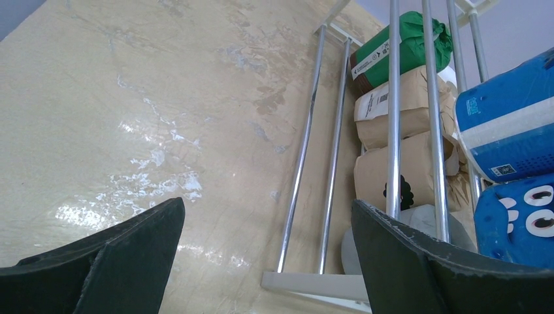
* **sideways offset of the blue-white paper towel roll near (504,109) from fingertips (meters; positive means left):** -0.205
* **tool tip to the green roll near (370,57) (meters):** 0.392
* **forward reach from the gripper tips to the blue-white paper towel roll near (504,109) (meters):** 0.115
